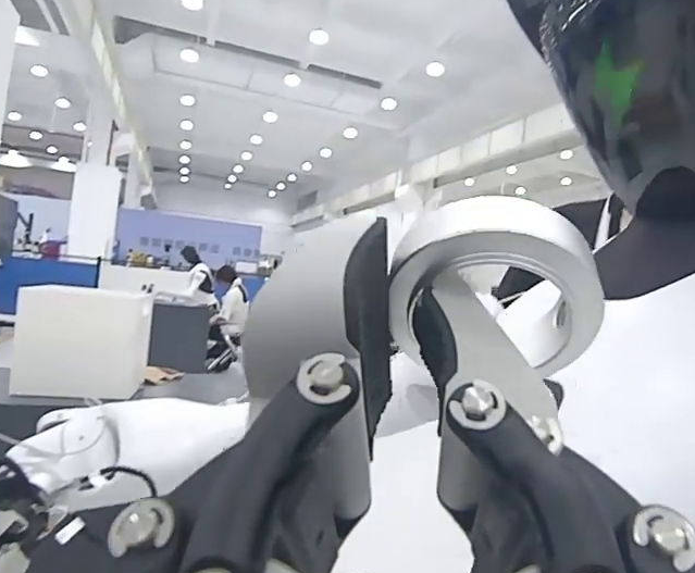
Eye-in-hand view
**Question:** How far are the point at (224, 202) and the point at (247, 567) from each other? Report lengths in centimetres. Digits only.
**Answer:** 898.3

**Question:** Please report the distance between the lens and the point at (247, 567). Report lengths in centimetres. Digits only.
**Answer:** 6.7

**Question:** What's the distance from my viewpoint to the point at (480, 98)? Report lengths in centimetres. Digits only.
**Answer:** 810.1

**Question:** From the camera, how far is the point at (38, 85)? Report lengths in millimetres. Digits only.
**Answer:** 7847

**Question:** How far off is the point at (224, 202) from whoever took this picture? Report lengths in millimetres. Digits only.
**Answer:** 8713

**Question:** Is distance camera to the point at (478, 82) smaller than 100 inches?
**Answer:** no

